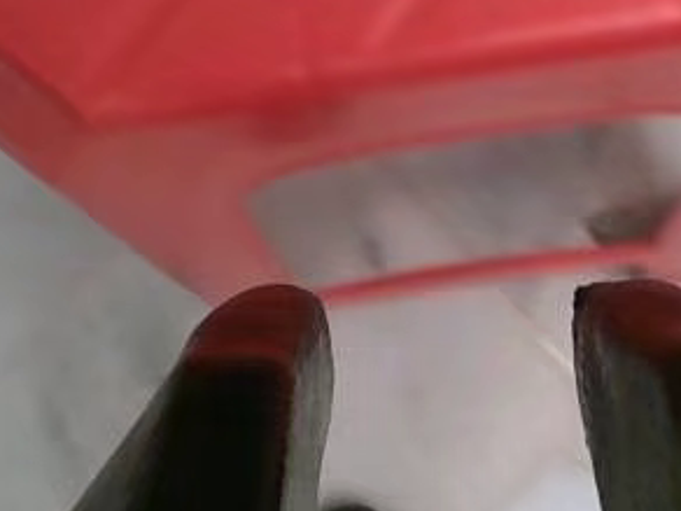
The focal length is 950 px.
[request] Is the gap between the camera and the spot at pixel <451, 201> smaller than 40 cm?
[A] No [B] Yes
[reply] A
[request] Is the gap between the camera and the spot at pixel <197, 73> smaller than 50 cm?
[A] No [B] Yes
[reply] B
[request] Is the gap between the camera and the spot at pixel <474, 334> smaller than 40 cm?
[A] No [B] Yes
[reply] A
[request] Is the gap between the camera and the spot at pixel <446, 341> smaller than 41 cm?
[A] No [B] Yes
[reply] A
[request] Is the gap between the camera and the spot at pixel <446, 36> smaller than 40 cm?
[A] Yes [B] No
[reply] A
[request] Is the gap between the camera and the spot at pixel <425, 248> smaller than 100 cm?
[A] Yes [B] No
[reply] A
